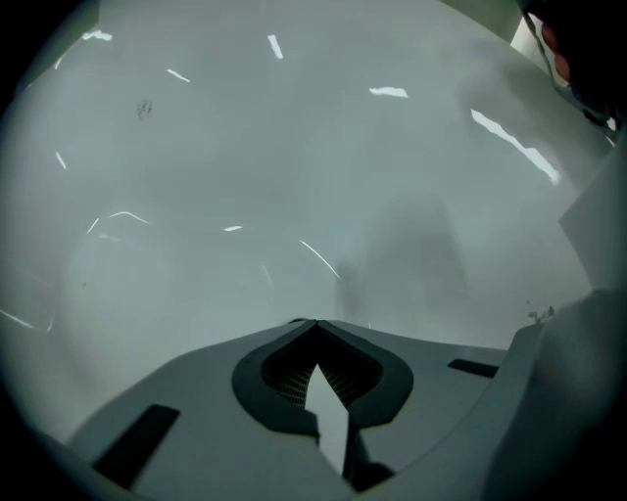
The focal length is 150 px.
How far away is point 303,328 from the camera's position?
0.091 metres
